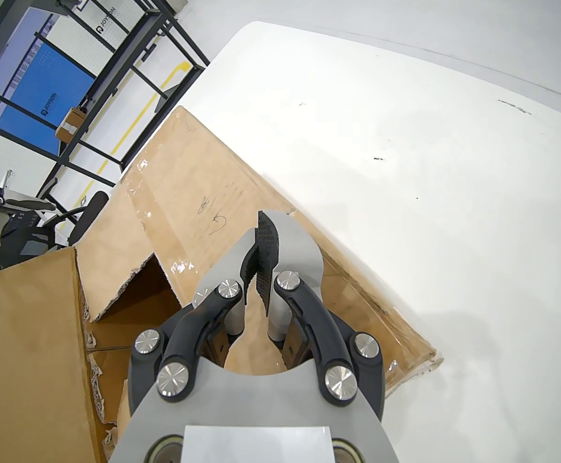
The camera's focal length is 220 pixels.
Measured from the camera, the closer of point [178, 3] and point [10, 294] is point [10, 294].
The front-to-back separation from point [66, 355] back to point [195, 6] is 232 cm.
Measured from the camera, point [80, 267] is 25 cm away.
